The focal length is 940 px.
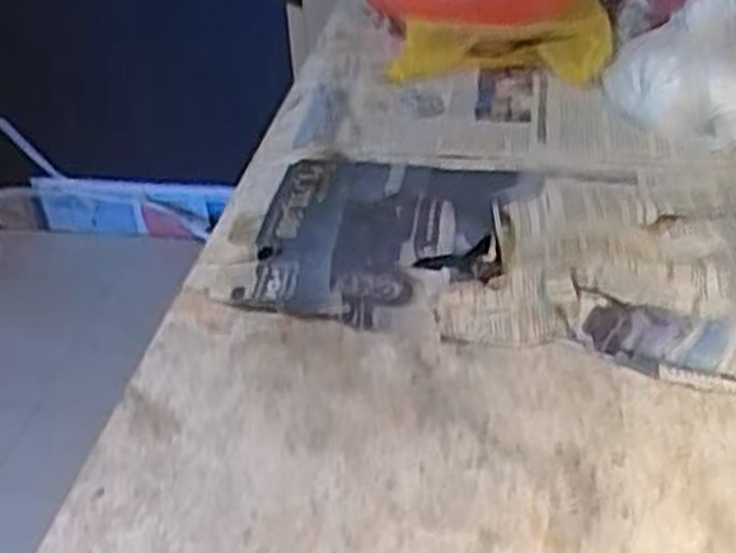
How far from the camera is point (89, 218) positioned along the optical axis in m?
2.231

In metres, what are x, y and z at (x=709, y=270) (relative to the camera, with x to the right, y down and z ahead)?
(0.207, -0.004, 0.563)

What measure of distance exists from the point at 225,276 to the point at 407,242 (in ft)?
0.393

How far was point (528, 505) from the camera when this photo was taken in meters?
0.456

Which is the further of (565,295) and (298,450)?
(565,295)

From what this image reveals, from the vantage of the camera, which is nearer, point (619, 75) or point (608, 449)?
point (608, 449)

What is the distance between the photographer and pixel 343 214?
64.1 centimetres

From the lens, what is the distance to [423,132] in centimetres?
72.5

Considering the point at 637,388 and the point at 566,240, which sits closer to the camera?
the point at 637,388

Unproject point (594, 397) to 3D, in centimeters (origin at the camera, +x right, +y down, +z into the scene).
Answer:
(12.4, 6.6, 51.1)

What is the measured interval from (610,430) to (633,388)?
3.4 cm

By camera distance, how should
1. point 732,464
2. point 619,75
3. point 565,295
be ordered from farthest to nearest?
point 619,75 > point 565,295 > point 732,464

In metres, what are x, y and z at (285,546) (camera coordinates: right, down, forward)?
(-0.039, 0.126, 0.445)

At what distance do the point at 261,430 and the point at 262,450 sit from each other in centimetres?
1.4

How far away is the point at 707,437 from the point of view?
0.482 metres

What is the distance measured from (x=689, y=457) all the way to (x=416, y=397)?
0.146 m

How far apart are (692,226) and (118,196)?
1.710 metres

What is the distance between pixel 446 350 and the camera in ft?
1.812

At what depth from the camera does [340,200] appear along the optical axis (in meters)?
0.655

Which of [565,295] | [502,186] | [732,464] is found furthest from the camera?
[502,186]

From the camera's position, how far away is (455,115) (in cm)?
73.1

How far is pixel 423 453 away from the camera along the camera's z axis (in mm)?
485

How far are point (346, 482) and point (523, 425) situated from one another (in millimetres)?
99
